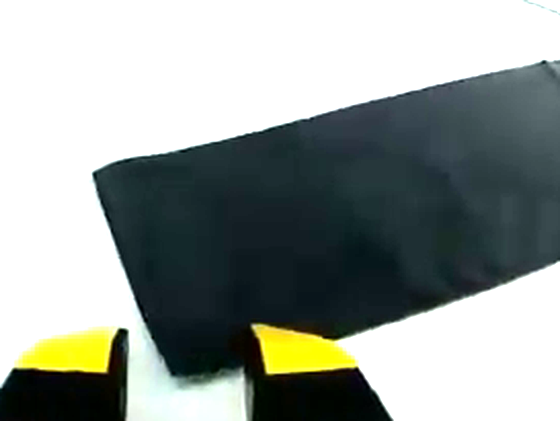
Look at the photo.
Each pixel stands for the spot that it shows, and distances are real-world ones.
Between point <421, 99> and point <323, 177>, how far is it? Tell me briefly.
From point <323, 177> to point <421, 99> it is 3.4 inches.
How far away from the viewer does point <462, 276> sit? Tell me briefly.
From the lens, point <462, 276> is about 6.3 inches away.
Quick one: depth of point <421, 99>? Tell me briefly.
Measured from the camera, point <421, 99> is 8.6 inches away.
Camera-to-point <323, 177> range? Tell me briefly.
Point <323, 177> sits 7.0 inches from the camera.
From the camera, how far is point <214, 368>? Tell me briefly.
Point <214, 368> sits 4.9 inches from the camera.
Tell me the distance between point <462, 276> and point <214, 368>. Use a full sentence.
The direct distance between point <462, 276> and point <214, 368> works out to 3.9 inches.
